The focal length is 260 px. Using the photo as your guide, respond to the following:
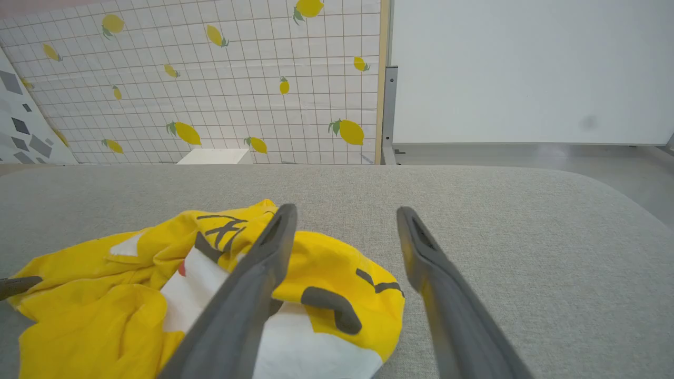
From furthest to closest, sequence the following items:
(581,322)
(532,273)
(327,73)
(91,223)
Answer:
(327,73) → (91,223) → (532,273) → (581,322)

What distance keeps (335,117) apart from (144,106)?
26.28 inches

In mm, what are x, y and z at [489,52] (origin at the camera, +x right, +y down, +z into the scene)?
(520, -466, 866)

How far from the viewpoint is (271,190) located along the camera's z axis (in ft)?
1.109

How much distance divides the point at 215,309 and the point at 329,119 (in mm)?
837

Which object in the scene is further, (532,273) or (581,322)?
(532,273)

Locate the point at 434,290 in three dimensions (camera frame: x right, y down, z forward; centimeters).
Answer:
(2.8, 2.8, 7.3)

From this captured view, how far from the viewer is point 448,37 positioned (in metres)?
0.851

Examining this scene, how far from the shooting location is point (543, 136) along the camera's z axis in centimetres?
101.4

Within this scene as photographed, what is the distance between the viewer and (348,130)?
2.869ft

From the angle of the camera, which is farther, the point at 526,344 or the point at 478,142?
the point at 478,142

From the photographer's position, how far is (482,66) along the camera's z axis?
892mm

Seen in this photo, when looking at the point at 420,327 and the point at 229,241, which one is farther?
the point at 420,327

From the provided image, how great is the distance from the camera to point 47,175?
421 mm

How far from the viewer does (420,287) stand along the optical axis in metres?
0.082

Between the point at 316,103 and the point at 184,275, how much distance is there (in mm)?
726

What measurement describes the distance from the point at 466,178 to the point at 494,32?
0.773 m

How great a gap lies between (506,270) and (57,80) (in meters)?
1.358

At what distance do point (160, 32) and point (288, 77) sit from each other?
394mm

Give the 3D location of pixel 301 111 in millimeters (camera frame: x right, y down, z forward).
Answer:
(-116, -255, 850)

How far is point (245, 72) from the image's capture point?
791mm

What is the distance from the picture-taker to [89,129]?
3.125 ft

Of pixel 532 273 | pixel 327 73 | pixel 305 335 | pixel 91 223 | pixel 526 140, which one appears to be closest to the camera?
pixel 305 335
